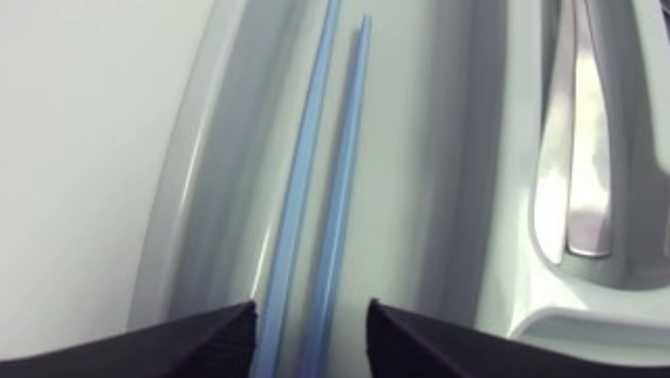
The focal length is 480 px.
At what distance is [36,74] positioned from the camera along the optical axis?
0.19 meters

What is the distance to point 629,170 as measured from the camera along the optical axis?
0.15 metres

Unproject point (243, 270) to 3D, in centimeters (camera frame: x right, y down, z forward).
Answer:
(-3.0, 2.6, 15.0)

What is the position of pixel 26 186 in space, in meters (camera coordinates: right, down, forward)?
(-0.132, -0.001, 0.172)

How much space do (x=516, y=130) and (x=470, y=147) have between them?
0.03 metres

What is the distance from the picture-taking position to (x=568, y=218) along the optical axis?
15.0 cm

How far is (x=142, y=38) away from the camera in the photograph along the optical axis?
19.0 centimetres

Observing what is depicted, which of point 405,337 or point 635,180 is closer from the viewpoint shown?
point 405,337

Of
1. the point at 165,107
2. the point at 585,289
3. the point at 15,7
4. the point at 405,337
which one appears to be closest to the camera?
the point at 405,337

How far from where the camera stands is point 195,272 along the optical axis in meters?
0.12

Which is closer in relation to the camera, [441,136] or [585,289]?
[585,289]

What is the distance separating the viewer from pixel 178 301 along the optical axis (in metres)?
0.12

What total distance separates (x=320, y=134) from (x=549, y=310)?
0.10m

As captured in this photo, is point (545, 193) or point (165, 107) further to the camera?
point (165, 107)

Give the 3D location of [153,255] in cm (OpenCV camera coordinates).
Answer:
(-4.6, 1.7, 11.3)

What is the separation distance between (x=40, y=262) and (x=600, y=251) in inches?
8.27

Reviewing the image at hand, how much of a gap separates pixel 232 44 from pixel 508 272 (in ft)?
0.30

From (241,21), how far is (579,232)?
0.424 ft

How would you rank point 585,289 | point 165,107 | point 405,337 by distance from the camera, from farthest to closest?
point 165,107, point 585,289, point 405,337

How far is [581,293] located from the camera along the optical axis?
0.10 meters

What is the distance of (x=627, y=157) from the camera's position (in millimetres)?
149

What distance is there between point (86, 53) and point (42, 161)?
0.06m

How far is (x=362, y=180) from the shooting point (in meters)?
0.16
